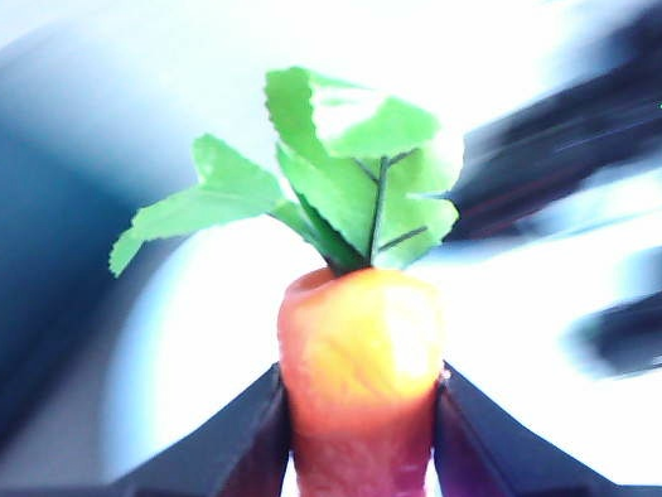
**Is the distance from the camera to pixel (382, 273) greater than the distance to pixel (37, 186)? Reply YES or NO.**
NO.

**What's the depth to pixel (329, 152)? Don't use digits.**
Eleven centimetres.

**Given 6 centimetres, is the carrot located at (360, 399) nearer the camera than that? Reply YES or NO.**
NO.

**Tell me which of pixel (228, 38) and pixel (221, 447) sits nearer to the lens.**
Pixel (221, 447).

